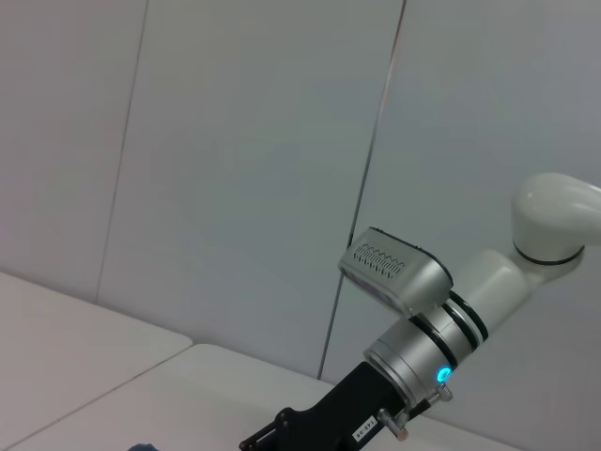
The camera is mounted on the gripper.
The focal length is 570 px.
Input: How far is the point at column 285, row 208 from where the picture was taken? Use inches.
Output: It's 33 in away.
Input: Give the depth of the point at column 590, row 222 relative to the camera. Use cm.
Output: About 43 cm from the camera.
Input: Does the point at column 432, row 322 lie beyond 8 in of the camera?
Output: Yep
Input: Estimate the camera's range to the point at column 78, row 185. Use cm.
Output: About 94 cm from the camera.
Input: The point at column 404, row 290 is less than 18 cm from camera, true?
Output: Nope
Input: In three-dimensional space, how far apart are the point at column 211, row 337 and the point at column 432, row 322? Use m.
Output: The distance is about 0.50 m.
